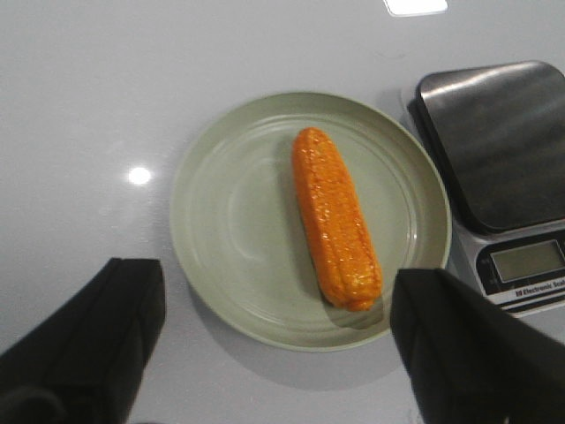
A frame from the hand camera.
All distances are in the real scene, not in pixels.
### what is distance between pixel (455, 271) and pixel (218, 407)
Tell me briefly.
The distance separating pixel (455, 271) and pixel (218, 407) is roughly 19.1 cm.

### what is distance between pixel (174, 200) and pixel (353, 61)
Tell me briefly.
The distance separating pixel (174, 200) and pixel (353, 61) is roughly 21.7 cm.

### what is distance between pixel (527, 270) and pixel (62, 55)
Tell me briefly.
The distance separating pixel (527, 270) and pixel (62, 55) is roughly 40.2 cm.

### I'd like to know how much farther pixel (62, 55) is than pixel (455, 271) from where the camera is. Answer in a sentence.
Seen from the camera, pixel (62, 55) lies further off than pixel (455, 271) by about 4.9 cm.

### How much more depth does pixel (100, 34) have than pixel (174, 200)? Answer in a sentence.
Relative to the camera, pixel (100, 34) is deeper than pixel (174, 200) by 9.1 cm.

